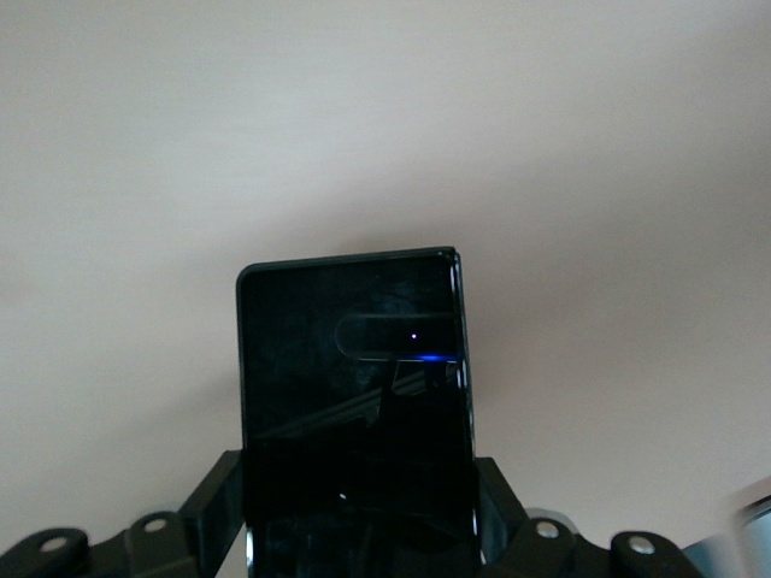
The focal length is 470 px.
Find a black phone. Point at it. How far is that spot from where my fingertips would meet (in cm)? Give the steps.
Where the fingertips would meet: at (359, 470), depth ≈ 16.4 cm
Black phone: at (359, 476), depth ≈ 14.1 cm
Forward = object depth - fingertip depth = 14.1 - 16.4 = -2.3 cm
Right of the fingertips ≈ 0.1 cm
Down from the fingertips ≈ -0.7 cm
Total distance = √(forward² + right² + down²) = √((-2.3)² + 0.1² + (-0.7)²) = 2.4 cm
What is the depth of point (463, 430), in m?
0.14
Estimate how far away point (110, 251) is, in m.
0.26
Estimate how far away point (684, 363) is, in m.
0.31
